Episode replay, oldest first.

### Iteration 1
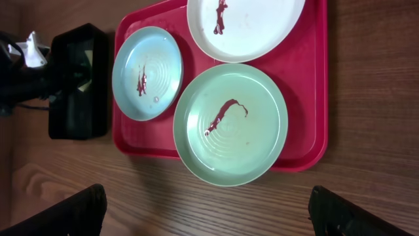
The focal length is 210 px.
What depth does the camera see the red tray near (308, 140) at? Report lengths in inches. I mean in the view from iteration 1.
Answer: Approximately 11.4 inches

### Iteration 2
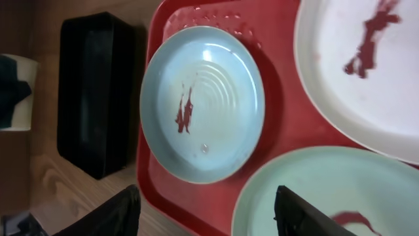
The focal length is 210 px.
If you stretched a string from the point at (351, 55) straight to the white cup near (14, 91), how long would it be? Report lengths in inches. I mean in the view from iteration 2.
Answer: Approximately 13.6 inches
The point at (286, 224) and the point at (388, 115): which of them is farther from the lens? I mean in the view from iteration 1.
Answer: The point at (286, 224)

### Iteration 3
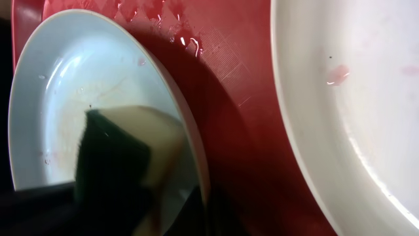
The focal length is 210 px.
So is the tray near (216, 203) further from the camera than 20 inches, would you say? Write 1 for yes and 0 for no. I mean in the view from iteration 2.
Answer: 0
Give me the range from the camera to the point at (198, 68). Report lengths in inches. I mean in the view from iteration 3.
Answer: Approximately 3.8 inches
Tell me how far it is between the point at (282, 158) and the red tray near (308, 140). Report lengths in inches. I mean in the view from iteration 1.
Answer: Approximately 1.7 inches
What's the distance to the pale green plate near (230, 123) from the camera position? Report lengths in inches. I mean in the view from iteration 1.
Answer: Approximately 13.1 inches
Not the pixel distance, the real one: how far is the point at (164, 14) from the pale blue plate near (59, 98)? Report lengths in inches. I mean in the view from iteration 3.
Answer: Approximately 4.0 inches
